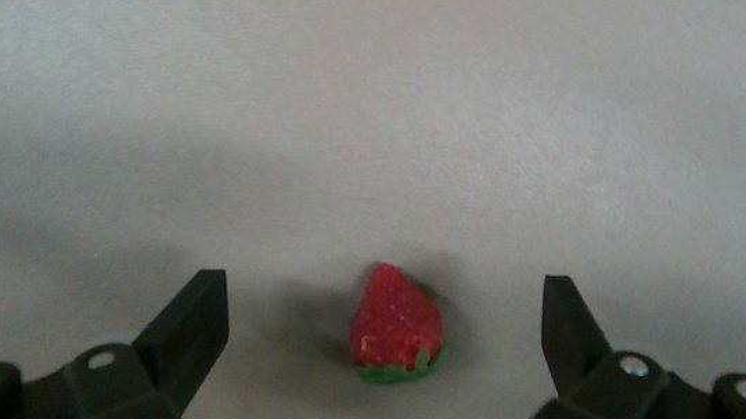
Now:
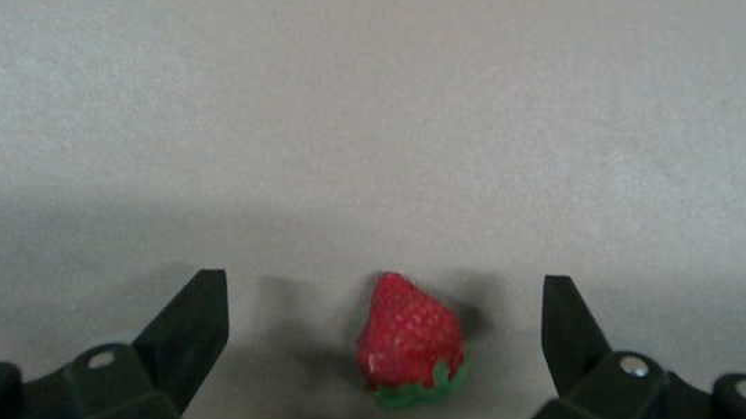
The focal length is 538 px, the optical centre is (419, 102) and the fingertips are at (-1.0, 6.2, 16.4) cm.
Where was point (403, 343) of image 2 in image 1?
[394, 330]
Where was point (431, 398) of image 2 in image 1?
[410, 378]
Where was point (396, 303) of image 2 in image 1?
[390, 294]
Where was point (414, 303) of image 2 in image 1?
[406, 296]
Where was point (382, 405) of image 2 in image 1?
[367, 379]
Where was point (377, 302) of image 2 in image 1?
[372, 289]
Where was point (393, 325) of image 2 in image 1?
[387, 313]
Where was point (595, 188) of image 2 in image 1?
[584, 192]
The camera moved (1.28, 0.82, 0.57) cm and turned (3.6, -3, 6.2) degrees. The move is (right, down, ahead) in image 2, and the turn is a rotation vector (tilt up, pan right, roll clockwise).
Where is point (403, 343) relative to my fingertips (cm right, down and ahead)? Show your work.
Same point in image 1: (394, 330)
Lens distortion: small
Without the rotation = (394, 330) rotated by (-3.6, 3, -6.2) degrees = (449, 371)
Disparity in x = 449 − 403 = 46 px
Pixels from centre = 449 − 419 = 30 px
Depth = (focal length × move right − pixels from centre × move ahead) ÷ disparity = (538 × 1.28 − 30 × 0.57) ÷ 46 = (688.64 − 17.1) ÷ 46 = 671.54 ÷ 46 = 14.6 cm
Right of the camera = (x − centre x) × depth ÷ focal length = (403 − 419) × 14.6 ÷ 538 = -0.4 cm
Down from the camera = (y − centre y) × depth ÷ focal length = (343 − 102) × 14.6 ÷ 538 = 6.5 cm
From the fingertips = (right, down, depth) − fingertips = (-0.4, 6.5, 14.6) − (-1.0, 6.2, 16.4) = (0.6, 0.3, -1.8) cm
Between the fingers? yes
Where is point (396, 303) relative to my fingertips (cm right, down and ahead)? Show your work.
Same point in image 1: (390, 294)
Lens distortion: small
Without the rotation = (390, 294) rotated by (-3.6, 3, -6.2) degrees = (441, 333)
Disparity in x = 441 − 396 = 45 px
Pixels from centre = 441 − 419 = 22 px
Depth = (focal length × move right − pixels from centre × move ahead) ÷ disparity = (538 × 1.28 − 22 × 0.57) ÷ 45 = (688.64 − 12.54) ÷ 45 = 676.1 ÷ 45 = 15.0 cm
Right of the camera = (x − centre x) × depth ÷ focal length = (396 − 419) × 15.0 ÷ 538 = -0.6 cm
Down from the camera = (y − centre y) × depth ÷ focal length = (303 − 102) × 15.0 ÷ 538 = 5.6 cm
From the fingertips = (right, down, depth) − fingertips = (-0.6, 5.6, 15.0) − (-1.0, 6.2, 16.4) = (0.4, -0.6, -1.4) cm
Between the fingers? yes
